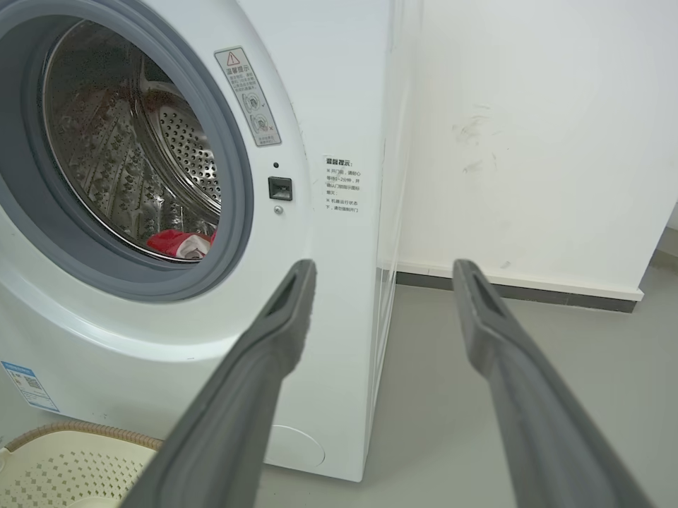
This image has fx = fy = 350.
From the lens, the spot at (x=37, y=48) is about 40.8 cm away.
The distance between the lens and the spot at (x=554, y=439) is 5.8 cm.
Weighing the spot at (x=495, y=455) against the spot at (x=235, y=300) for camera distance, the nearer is the spot at (x=235, y=300).
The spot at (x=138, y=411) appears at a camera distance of 57.8 cm.
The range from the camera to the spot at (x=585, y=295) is 90.0 cm.
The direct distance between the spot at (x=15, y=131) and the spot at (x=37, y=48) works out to 10.5 cm.
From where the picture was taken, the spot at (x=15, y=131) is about 44.5 cm away.
